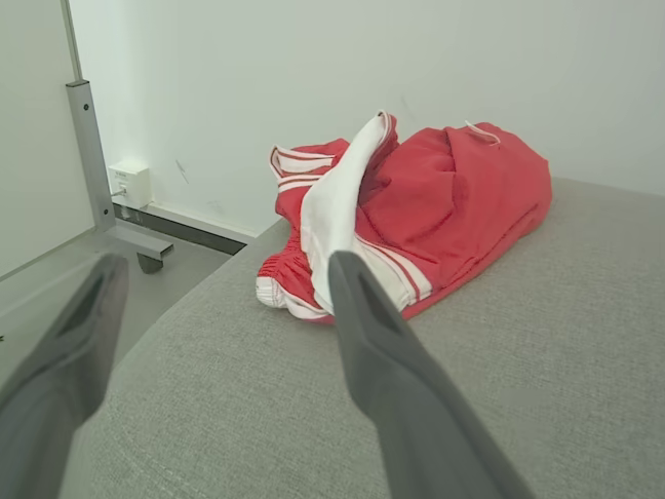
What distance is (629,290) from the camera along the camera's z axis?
0.37m

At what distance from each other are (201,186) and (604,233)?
2.431ft

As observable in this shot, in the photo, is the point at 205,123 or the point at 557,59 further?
the point at 205,123

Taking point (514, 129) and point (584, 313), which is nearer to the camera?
point (584, 313)

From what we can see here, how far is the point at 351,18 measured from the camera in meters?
0.75

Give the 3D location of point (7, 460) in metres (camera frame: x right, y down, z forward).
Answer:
(-0.041, 0.027, 0.055)

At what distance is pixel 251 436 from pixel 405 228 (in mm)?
181

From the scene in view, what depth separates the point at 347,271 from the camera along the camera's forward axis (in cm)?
10.3

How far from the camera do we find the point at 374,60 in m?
0.76

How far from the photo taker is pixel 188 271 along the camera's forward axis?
96.9cm

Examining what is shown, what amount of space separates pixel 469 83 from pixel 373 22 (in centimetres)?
16.2

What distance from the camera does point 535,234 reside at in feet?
1.43

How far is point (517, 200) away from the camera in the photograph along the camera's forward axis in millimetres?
429

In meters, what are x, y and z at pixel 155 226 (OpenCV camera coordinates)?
(-0.395, -0.052, 1.066)

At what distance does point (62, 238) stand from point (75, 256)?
106 millimetres

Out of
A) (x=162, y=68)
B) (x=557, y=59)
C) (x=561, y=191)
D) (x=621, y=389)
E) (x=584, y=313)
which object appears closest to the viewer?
(x=621, y=389)

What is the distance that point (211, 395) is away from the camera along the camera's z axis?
0.30 meters

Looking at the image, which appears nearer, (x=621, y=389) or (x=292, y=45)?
(x=621, y=389)

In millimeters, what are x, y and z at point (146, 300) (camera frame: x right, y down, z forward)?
(-346, 97, 882)

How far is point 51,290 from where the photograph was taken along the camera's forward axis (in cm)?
95.1

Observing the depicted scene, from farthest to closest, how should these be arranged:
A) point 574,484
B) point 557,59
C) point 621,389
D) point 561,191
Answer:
point 557,59 → point 561,191 → point 621,389 → point 574,484

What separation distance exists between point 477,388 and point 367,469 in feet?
0.27

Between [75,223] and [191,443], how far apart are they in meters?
0.78
